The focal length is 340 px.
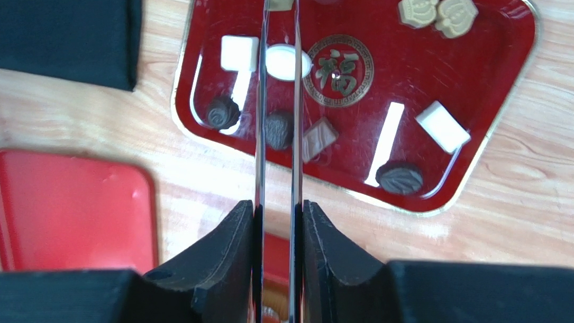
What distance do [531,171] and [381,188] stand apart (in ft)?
0.380

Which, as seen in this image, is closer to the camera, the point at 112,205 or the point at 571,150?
the point at 571,150

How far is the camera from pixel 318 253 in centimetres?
8.6

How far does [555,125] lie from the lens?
26.1 centimetres

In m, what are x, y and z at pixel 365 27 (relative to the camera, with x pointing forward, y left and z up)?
(0.260, -0.059, 0.100)

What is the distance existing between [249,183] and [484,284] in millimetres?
281

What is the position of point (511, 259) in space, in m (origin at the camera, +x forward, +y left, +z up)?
(0.293, -0.191, -0.084)

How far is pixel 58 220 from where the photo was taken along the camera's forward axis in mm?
349

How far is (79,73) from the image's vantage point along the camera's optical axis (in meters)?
0.287

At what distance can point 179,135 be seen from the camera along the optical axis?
0.306 m

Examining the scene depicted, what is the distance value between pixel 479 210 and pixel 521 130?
70mm

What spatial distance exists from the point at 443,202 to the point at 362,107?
3.92 inches

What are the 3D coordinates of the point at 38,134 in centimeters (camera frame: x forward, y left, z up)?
(32.7, 24.5, 2.7)

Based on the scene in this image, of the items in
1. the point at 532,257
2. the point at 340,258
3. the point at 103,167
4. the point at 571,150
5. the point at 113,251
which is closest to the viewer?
the point at 340,258

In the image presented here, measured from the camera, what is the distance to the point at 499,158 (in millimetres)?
273

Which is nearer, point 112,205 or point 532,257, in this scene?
point 532,257

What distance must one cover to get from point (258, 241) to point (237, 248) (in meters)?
0.037

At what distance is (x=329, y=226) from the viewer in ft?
0.357

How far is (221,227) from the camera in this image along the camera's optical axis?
0.108 metres

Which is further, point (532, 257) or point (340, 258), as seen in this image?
point (532, 257)

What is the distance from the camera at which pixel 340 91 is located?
0.274 meters

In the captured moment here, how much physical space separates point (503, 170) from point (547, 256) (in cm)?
8.7

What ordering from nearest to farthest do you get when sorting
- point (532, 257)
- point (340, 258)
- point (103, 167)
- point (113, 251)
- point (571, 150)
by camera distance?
1. point (340, 258)
2. point (571, 150)
3. point (532, 257)
4. point (103, 167)
5. point (113, 251)
